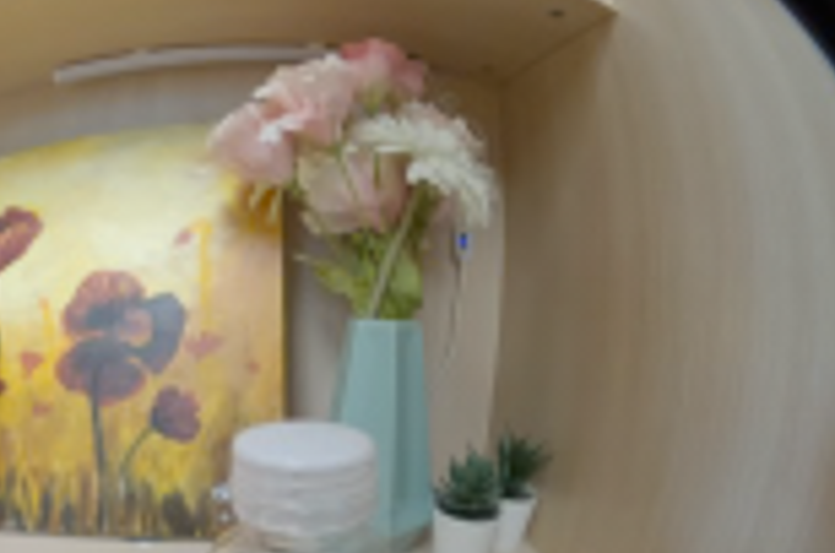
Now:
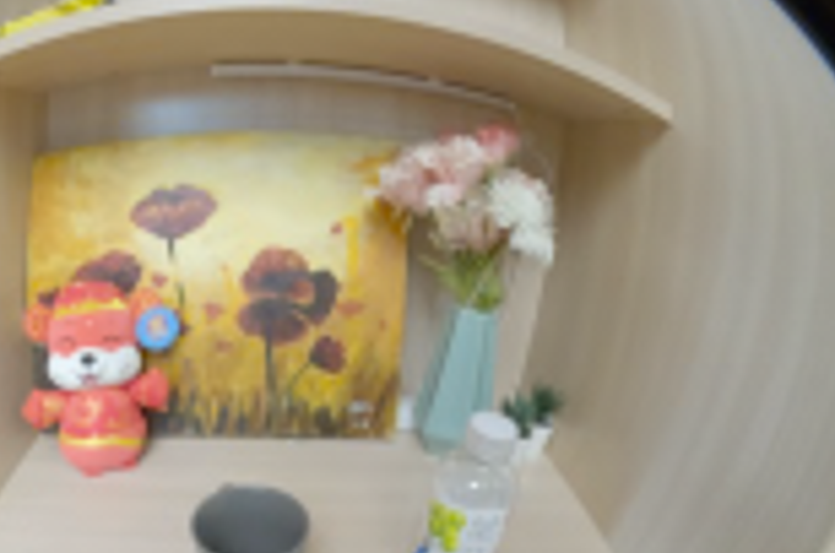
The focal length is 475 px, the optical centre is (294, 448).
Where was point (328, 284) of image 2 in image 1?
[171, 313]
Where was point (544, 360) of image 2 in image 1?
[514, 403]
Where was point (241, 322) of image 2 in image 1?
[61, 375]
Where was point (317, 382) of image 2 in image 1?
[162, 456]
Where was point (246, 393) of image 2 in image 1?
[72, 473]
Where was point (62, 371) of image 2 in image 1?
out of view
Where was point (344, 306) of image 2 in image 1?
[194, 343]
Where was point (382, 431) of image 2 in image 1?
hidden
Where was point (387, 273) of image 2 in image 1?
[257, 291]
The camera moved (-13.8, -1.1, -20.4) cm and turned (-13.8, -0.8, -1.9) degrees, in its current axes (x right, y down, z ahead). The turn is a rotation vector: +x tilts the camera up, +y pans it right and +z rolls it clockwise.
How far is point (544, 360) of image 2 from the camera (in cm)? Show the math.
Same point in image 1: (514, 403)
Lens distortion: too large to triangulate
Depth ≈ 64.2 cm
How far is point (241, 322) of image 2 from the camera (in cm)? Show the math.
Same point in image 1: (61, 375)
Lens distortion: too large to triangulate
Depth ≈ 57.4 cm
